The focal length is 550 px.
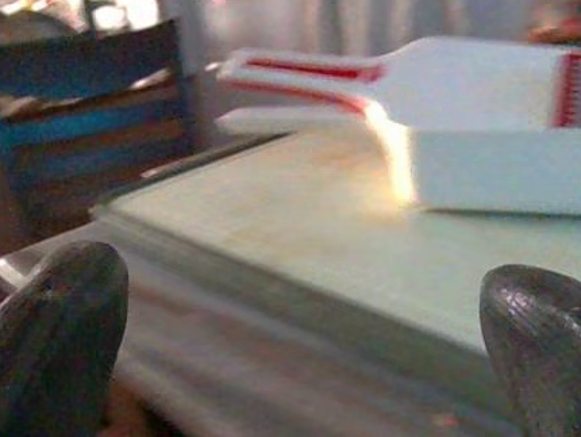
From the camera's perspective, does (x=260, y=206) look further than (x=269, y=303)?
Yes

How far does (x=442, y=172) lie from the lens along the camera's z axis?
0.298 meters

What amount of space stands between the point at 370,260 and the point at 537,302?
198mm

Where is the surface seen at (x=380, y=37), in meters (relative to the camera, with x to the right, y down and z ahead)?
(0.137, -0.277, 0.861)

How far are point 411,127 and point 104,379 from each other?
9.44 inches

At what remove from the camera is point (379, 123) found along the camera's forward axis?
31.4cm

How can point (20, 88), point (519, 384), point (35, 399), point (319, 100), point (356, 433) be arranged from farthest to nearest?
point (20, 88)
point (319, 100)
point (356, 433)
point (519, 384)
point (35, 399)

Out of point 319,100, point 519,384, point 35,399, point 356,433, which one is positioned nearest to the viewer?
point 35,399

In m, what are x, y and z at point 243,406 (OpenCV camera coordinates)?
(-0.019, 0.078, 0.226)

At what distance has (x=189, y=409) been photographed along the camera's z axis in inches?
9.02

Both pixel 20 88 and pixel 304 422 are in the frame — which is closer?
pixel 304 422

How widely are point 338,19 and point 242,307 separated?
28.39 inches

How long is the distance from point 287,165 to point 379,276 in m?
0.188

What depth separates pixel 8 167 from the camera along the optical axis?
3.086 feet

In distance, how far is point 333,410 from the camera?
21.6 cm

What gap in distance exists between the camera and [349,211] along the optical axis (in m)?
0.341

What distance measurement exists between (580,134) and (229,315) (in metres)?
0.194

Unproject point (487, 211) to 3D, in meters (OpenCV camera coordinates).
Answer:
(0.110, -0.004, 0.311)

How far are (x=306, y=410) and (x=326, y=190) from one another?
0.619ft

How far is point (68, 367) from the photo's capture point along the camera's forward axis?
7.1cm

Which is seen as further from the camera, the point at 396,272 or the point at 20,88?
the point at 20,88

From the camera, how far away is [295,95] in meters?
0.364

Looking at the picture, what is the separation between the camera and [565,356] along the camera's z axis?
7.6 cm
